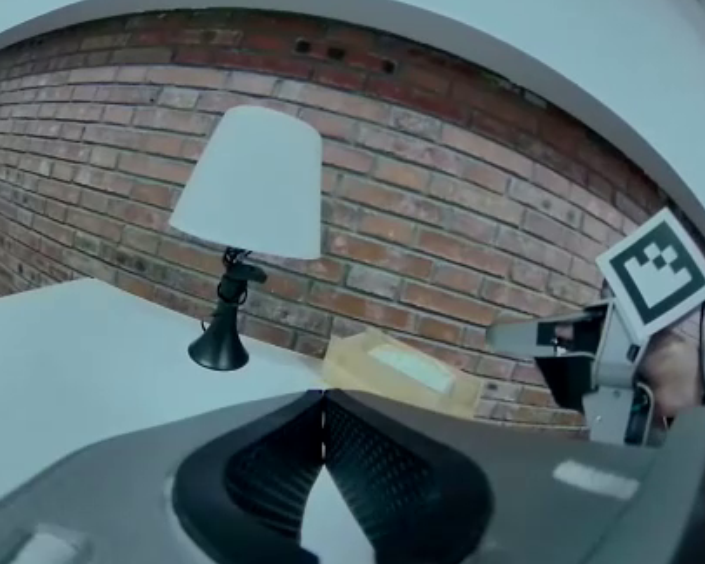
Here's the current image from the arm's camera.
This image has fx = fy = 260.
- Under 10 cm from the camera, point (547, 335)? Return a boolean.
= False
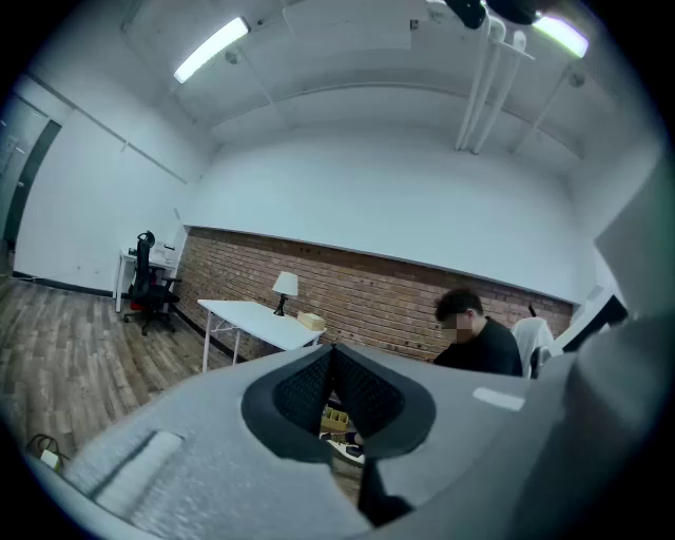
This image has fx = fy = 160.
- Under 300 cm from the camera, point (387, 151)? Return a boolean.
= True
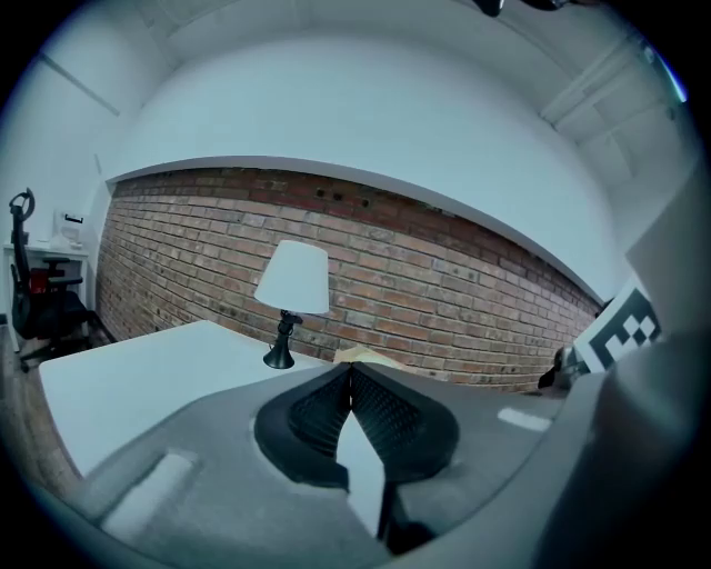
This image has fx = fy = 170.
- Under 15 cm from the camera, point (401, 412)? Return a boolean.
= True
